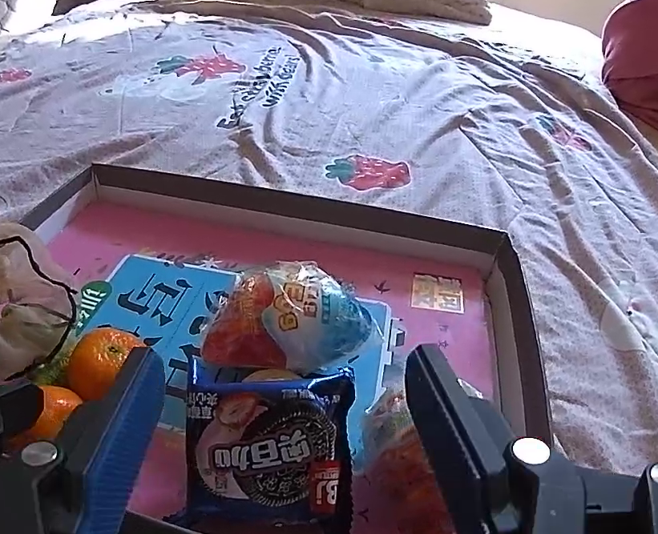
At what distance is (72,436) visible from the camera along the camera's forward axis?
8.0cm

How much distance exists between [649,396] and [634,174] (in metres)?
0.334

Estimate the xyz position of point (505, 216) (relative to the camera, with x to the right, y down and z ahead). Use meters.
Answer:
(0.143, -0.039, 0.380)

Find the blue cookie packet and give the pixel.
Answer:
(274,457)

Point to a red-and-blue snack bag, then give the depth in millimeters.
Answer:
(294, 317), 209 millimeters

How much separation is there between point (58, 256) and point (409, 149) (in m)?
0.321

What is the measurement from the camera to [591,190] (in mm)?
426

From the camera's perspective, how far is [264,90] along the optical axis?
0.520 m

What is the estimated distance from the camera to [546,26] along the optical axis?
1.205 metres

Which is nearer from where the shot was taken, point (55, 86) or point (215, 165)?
point (215, 165)

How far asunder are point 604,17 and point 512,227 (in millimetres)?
2770

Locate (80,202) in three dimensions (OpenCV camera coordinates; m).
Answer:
(-0.181, -0.045, 0.325)

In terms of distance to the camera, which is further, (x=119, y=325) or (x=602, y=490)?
(x=119, y=325)

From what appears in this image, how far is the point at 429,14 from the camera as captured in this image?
104.5cm

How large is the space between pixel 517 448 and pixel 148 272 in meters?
0.256

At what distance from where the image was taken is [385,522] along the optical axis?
18.0 cm

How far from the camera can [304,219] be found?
1.077ft

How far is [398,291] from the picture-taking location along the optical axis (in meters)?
0.297

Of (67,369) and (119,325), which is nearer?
(67,369)
